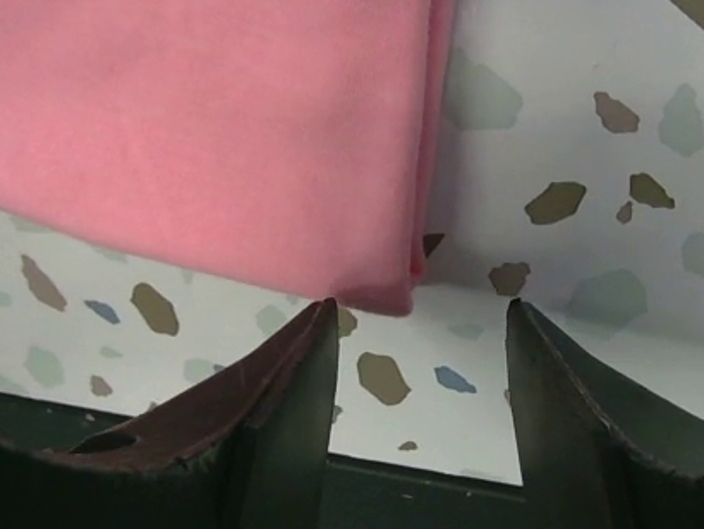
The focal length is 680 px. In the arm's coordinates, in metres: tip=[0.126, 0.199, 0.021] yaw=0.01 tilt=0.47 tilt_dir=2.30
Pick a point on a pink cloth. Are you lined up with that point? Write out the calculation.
Pink cloth: pixel (157, 33)
Going straight down, the gripper lands at: (441, 283)
Gap right in the picture ≈ -0.055 m
Gap up in the picture ≈ 0.059 m
Picture right, in the arm's axes = (cos(yaw), sin(yaw)) = (cos(0.01), sin(0.01)) = (1.000, 0.010)
Picture up, in the arm's axes = (-sin(yaw), cos(yaw)) = (-0.010, 1.000)
Move = gap right · picture right + gap up · picture up = -0.055 · (1.000, 0.010) + 0.059 · (-0.010, 1.000) = (-0.056, 0.058) m
Target = tip + move = (0.126, 0.199) + (-0.056, 0.058) = (0.070, 0.257) m
Distance to move = √((-0.056)² + 0.058²) = 0.081 m
Lined up (within 0.02 m)? 0.081 ≥ 0.02, so no
